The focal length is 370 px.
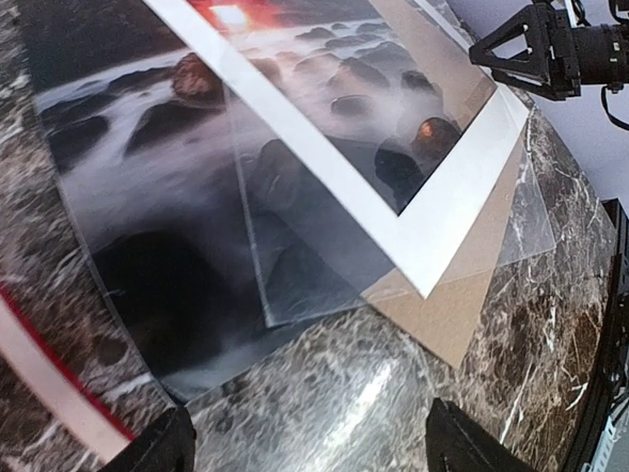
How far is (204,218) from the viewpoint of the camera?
18.5 centimetres

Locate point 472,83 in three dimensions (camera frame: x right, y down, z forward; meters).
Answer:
(0.165, -0.156, 0.334)

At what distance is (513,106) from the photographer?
362mm

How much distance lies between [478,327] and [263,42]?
0.854 ft

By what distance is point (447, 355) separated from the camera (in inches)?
8.93

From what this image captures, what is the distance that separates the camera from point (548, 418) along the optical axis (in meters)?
0.260

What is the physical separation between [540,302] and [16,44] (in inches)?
18.27

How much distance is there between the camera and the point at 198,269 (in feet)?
0.579

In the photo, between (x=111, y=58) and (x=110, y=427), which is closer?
(x=110, y=427)

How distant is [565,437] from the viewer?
266mm

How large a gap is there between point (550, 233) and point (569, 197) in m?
0.091

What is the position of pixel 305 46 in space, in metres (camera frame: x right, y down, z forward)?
(-0.006, -0.142, 0.251)

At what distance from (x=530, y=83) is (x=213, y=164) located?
34.7cm

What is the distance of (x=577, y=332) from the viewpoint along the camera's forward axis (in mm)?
309

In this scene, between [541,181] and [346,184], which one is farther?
[541,181]

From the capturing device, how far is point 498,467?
0.058 meters

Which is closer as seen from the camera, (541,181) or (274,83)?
(274,83)
